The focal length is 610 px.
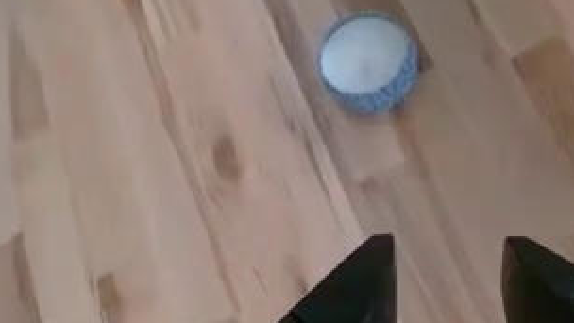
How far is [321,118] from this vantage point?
414 millimetres

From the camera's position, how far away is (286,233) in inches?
15.70

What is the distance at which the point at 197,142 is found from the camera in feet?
1.452

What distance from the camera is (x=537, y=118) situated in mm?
360

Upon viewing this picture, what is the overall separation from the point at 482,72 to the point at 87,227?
28.9 centimetres

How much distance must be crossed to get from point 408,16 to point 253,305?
21.7 centimetres

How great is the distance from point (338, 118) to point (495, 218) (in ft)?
0.404

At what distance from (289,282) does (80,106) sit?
0.216 m

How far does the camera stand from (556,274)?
0.081 meters

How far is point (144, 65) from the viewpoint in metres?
0.480

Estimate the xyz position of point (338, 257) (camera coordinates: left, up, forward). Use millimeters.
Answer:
(-33, -60, 381)

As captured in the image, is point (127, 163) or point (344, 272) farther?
point (127, 163)

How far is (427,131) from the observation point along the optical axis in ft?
1.259

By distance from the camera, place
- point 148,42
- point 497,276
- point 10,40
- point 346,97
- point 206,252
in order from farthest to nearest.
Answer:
point 10,40 > point 148,42 > point 206,252 > point 346,97 > point 497,276

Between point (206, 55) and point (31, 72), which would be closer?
point (206, 55)

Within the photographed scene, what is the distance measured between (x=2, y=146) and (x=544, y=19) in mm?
404

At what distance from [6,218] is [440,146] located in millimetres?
315

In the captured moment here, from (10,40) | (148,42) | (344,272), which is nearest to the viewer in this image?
(344,272)

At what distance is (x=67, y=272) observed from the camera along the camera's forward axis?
0.448 m

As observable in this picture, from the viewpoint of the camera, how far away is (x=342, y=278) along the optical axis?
0.281 ft

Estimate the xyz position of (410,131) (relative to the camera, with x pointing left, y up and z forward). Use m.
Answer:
(-0.080, 0.020, 0.388)

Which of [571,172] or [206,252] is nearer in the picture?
[571,172]

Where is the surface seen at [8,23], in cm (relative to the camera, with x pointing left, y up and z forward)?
(22.0, 11.2, 54.0)
